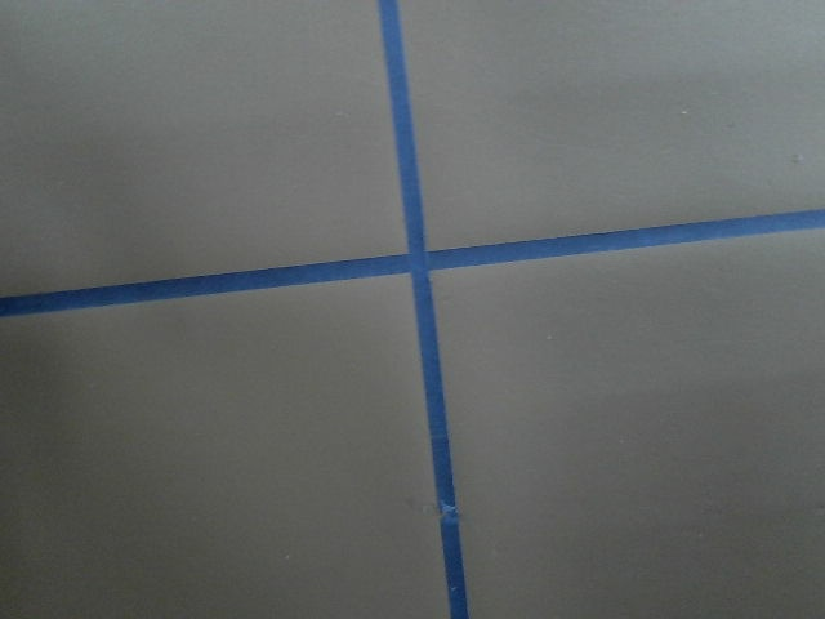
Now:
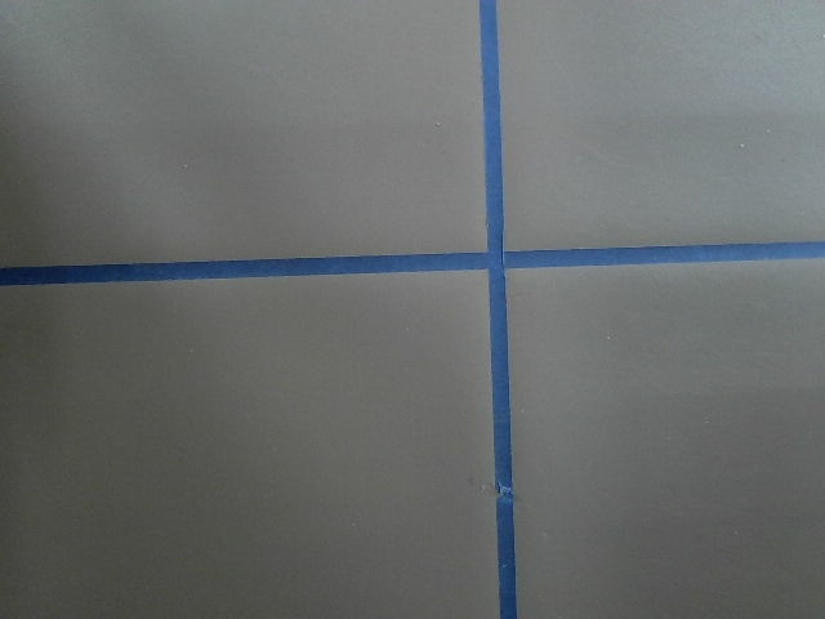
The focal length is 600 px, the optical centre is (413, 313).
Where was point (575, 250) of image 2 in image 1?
[505, 244]
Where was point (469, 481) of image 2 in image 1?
[408, 503]
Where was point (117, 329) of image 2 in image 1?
[6, 371]
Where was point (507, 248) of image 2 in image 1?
[429, 247]
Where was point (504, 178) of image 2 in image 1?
[421, 169]
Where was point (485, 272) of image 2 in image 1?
[407, 276]
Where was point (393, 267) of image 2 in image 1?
[305, 278]
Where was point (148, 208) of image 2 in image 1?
[26, 234]
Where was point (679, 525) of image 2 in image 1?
[639, 531]
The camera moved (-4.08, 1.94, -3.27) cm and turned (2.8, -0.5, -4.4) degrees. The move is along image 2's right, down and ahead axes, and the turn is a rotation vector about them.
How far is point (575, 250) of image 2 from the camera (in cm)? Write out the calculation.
In image 1: (505, 244)
Lens distortion: small
Corrected for the turn = (505, 244) rotated by (-2.8, 0.5, 4.4) degrees = (514, 281)
Disparity in x = 514 - 575 = -61 px
Pixels from centre = 514 - 413 = 101 px
Depth = (focal length * move right - pixels from centre * move ahead) / disparity = (600 * (-4.08) - 101 * (-3.27)) / (-61) = (-2448 - (-330.27)) / (-61) = -2117.73 / (-61) = 34.7 cm
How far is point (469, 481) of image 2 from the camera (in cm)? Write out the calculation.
In image 1: (408, 503)
Lens distortion: small
Corrected for the turn = (408, 503) rotated by (-2.8, 0.5, 4.4) degrees = (397, 535)
Disparity in x = 397 - 469 = -72 px
Pixels from centre = 397 - 413 = -16 px
Depth = (focal length * move right - pixels from centre * move ahead) / disparity = (600 * (-4.08) - (-16) * (-3.27)) / (-72) = (-2448 - 52.32) / (-72) = -2500.32 / (-72) = 34.7 cm
